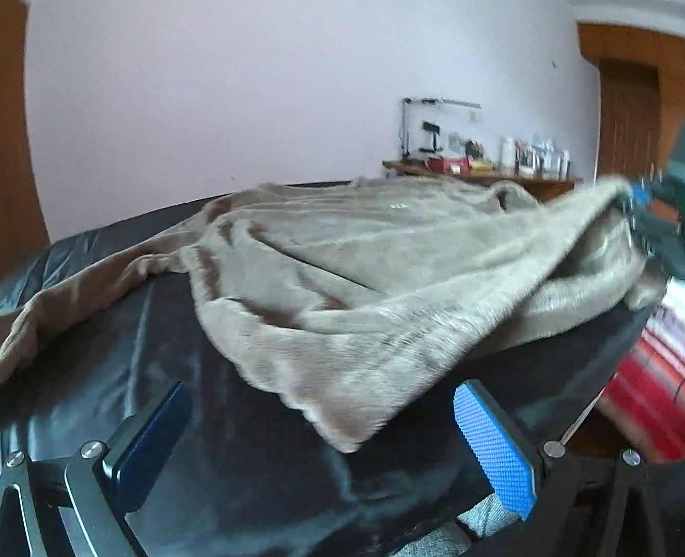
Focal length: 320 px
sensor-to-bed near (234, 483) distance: 0.5 ft.
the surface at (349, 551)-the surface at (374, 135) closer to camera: The surface at (349, 551).
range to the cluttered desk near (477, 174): 5.6 ft.
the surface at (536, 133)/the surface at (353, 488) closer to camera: The surface at (353, 488).
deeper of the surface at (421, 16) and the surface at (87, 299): The surface at (421, 16).
